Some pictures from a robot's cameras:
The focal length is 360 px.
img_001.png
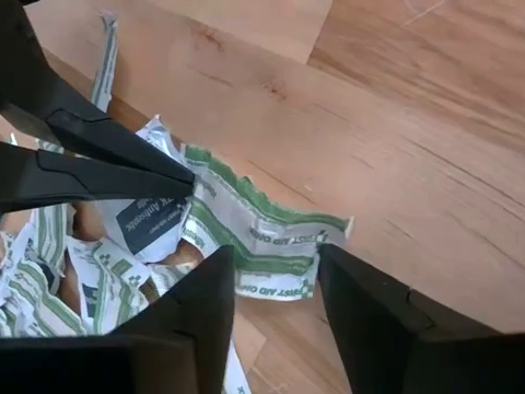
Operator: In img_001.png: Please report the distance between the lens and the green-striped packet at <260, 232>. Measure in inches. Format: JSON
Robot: {"estimate_in": 4.3}
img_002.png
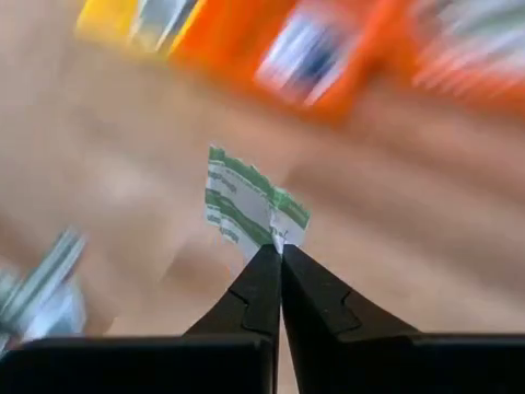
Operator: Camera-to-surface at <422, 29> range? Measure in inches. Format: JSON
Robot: {"estimate_in": 8.0}
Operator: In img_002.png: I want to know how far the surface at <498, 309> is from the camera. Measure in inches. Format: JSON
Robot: {"estimate_in": 7.0}
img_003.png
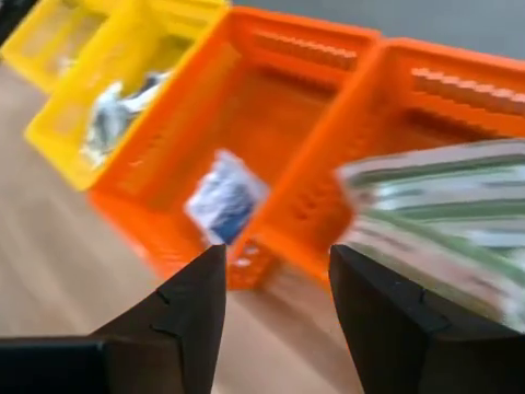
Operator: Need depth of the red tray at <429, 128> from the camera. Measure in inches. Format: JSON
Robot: {"estimate_in": 7.6}
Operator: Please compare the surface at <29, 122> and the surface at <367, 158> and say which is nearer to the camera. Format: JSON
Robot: {"estimate": "surface at <367, 158>"}
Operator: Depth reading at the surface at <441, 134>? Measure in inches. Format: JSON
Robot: {"estimate_in": 7.4}
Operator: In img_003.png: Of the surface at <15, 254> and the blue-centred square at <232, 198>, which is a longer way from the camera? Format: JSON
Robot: {"estimate": "surface at <15, 254>"}
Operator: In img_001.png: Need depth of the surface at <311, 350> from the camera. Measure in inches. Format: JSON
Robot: {"estimate_in": 4.1}
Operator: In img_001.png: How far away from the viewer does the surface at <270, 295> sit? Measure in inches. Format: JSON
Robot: {"estimate_in": 4.3}
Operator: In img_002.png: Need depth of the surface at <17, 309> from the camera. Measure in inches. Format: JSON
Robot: {"estimate_in": 11.0}
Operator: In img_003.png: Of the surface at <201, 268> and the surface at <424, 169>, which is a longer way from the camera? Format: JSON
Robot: {"estimate": "surface at <424, 169>"}
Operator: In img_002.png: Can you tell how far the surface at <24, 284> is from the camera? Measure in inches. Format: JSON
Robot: {"estimate_in": 11.2}
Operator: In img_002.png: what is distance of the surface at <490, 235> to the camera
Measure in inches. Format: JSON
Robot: {"estimate_in": 7.4}
